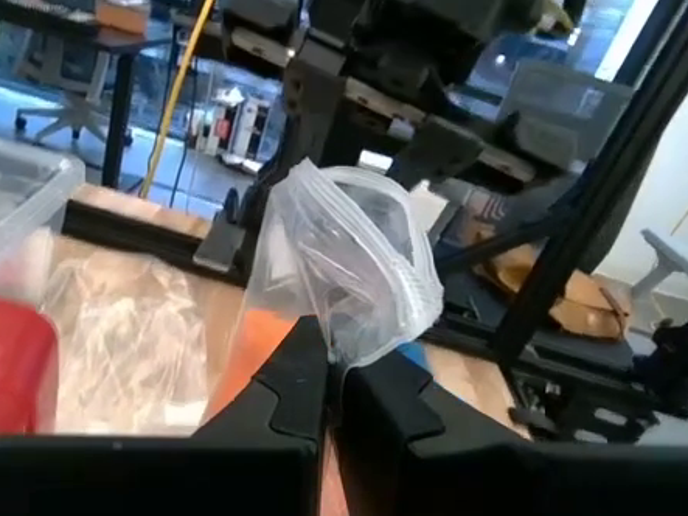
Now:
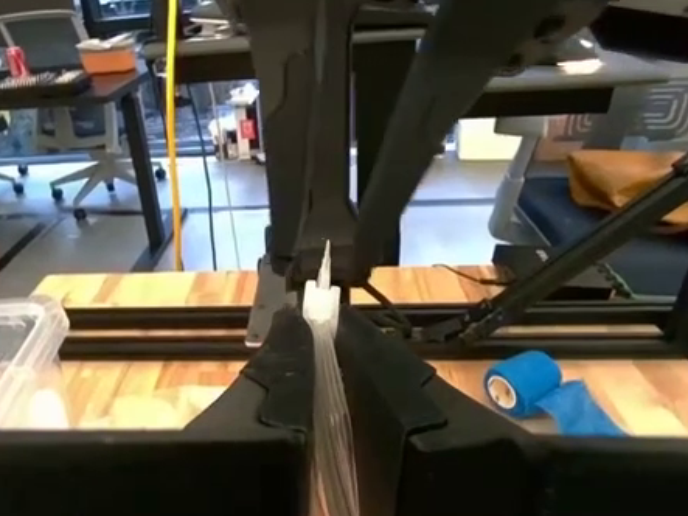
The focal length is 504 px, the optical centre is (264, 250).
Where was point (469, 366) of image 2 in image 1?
hidden
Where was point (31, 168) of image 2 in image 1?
[1, 90]
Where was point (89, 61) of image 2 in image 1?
[102, 11]
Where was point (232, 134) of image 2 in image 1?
[206, 128]
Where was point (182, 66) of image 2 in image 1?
[204, 42]
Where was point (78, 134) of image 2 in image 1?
[63, 74]
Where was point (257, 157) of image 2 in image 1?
[221, 157]
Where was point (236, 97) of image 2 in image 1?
[222, 96]
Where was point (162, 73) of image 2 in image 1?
[184, 42]
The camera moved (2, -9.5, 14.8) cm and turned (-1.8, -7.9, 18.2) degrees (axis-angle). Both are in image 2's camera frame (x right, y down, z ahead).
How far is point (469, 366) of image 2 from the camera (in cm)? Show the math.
In image 1: hidden, so can't triangulate
Depth ~ 51.6 cm
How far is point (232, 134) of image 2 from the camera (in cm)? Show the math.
In image 1: (206, 128)
Lens distortion: small
Corrected for the turn = (206, 128) rotated by (1.8, 7.9, -18.2) degrees = (237, 126)
Parallax in y = 126 - 134 = -8 px, too small to triangulate
Depth ~ 343.1 cm
